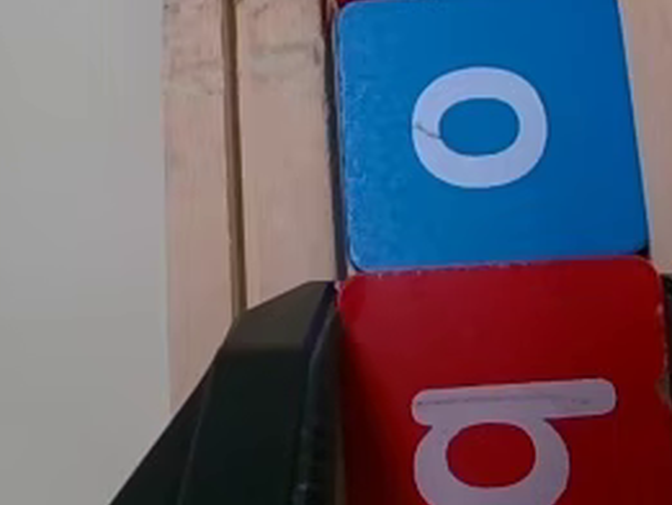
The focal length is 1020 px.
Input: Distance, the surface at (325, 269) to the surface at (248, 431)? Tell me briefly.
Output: As the crow flies, the surface at (325, 269) to the surface at (248, 431) is 0.038 m.
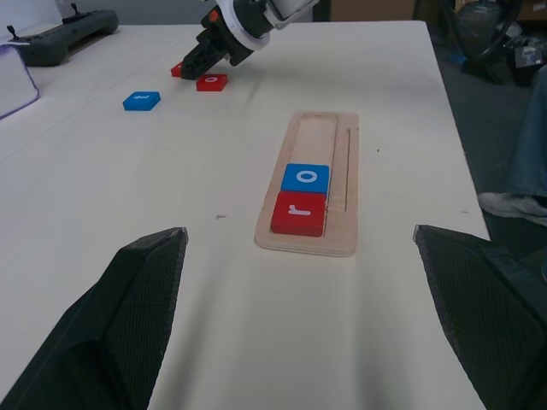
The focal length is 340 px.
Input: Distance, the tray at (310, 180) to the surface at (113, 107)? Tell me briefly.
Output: As the crow flies, the tray at (310, 180) to the surface at (113, 107) is 0.305 m.
